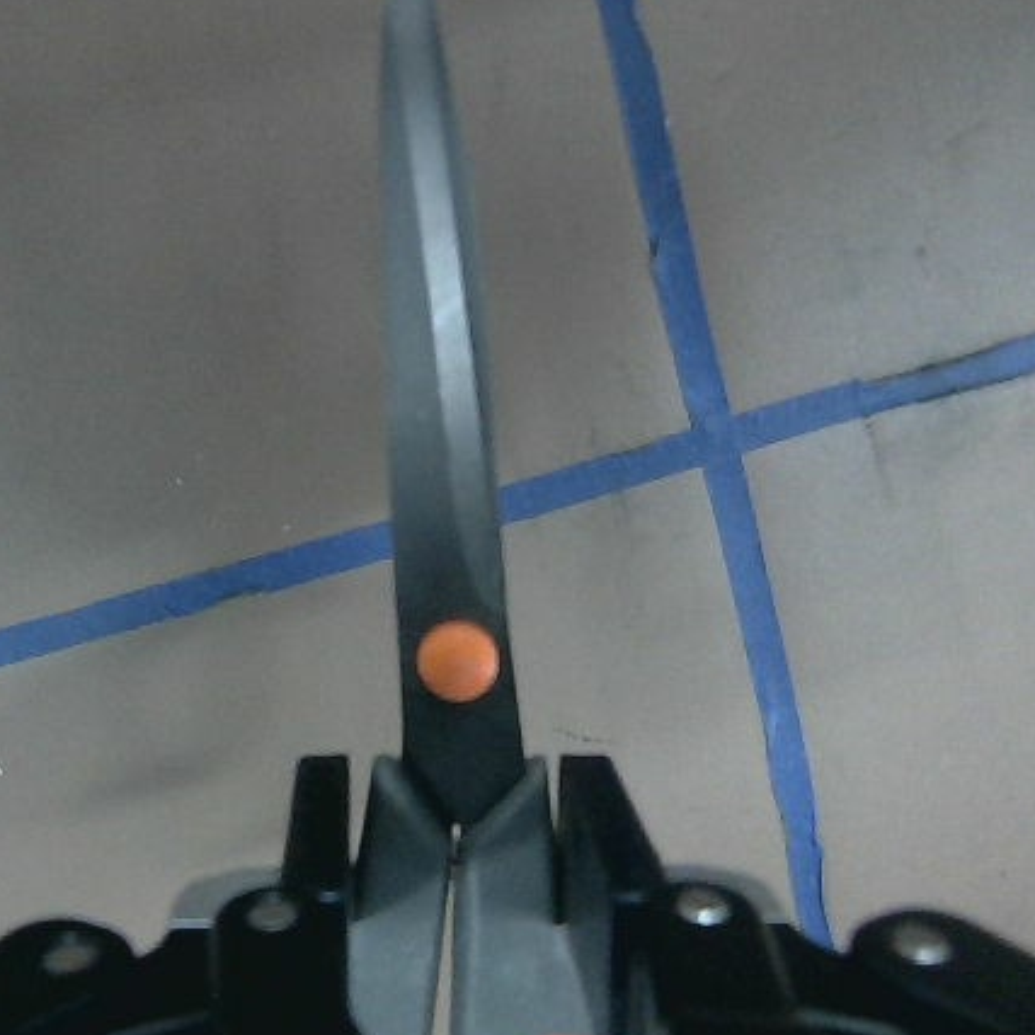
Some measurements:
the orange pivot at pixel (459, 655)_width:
10 mm
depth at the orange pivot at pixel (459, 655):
142 mm
